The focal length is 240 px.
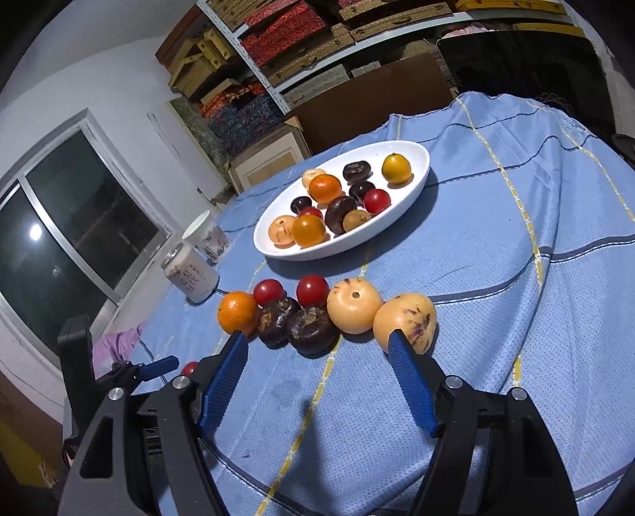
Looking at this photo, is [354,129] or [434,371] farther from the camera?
[354,129]

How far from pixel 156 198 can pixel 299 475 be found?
155.6 centimetres

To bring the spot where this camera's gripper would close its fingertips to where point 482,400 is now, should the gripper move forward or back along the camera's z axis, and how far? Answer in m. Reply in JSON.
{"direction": "back", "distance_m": 0.066}

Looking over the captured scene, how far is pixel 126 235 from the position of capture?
1109 millimetres

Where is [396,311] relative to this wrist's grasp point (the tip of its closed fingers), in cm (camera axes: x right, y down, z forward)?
(4.2, -1.3, 0.3)

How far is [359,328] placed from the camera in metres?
0.162

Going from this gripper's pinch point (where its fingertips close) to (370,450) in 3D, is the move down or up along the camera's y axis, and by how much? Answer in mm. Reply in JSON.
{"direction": "down", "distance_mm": 69}

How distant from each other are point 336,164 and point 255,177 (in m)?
1.239

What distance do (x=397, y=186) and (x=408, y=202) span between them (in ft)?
0.253

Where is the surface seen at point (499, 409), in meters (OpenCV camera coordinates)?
(0.063, 0.049, 0.058)

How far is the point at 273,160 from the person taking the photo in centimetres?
135.2

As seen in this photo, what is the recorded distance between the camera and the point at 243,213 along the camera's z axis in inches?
22.71

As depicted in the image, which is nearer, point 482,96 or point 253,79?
point 482,96

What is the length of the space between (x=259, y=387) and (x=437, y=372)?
0.158 metres

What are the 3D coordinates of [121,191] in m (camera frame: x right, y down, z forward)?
(-1.191, -0.473, 1.054)

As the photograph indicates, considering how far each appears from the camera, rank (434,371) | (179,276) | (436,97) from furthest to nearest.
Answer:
(436,97) → (179,276) → (434,371)

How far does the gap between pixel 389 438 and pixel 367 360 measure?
0.058 metres

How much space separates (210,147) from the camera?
57.70 inches

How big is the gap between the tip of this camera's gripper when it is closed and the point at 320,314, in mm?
57

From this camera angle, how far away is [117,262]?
105.6 cm

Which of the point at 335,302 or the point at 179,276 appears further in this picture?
the point at 179,276

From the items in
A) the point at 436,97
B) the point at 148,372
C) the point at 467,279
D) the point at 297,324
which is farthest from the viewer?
the point at 436,97

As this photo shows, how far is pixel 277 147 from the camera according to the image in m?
1.294

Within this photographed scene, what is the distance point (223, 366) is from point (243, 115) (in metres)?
1.692

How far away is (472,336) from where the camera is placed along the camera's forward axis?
0.128 meters

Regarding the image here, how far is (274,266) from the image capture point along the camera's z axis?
31.2 centimetres

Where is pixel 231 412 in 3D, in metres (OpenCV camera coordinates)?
(-0.079, 0.127, 0.183)
